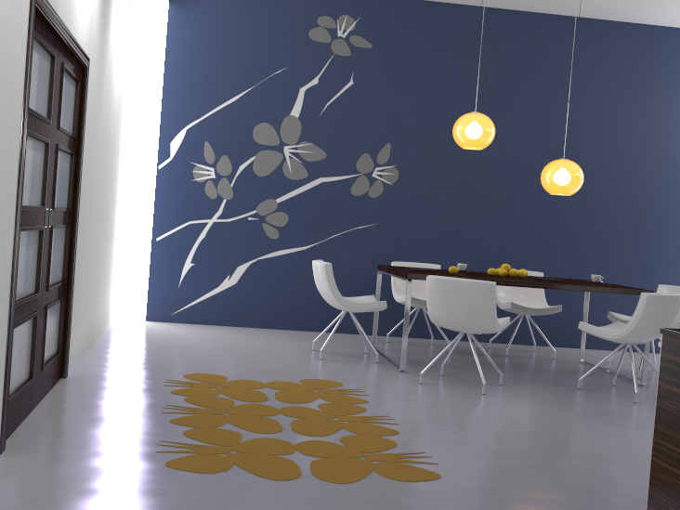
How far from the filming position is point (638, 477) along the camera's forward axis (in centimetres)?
412

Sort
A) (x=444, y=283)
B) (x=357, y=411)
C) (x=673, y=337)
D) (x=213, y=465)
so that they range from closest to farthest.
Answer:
(x=673, y=337)
(x=213, y=465)
(x=357, y=411)
(x=444, y=283)

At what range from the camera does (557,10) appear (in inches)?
340

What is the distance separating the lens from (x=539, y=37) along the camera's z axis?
345 inches

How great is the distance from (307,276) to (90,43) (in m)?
3.84

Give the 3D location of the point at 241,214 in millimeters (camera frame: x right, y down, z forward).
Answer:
(-998, -416, 8336)

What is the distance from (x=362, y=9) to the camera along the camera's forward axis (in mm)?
8436

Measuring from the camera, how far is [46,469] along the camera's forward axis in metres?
3.38

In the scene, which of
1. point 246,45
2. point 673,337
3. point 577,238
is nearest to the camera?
point 673,337

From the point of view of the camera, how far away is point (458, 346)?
8375mm

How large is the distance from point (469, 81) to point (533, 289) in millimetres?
2248

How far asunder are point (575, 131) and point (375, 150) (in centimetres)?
216

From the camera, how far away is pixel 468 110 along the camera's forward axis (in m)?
8.67

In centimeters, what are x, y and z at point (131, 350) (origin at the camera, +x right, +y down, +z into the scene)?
(-165, 76, 644)

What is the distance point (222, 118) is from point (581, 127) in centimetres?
379

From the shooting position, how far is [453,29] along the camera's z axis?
8.60 meters

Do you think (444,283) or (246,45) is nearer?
(444,283)

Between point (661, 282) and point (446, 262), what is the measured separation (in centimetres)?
239

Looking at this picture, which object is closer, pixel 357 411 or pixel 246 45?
pixel 357 411

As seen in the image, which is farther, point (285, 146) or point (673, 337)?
point (285, 146)

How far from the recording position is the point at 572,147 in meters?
8.88

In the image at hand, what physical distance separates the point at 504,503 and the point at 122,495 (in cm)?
158

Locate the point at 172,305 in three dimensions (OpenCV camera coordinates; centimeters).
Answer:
(-170, 51, 826)
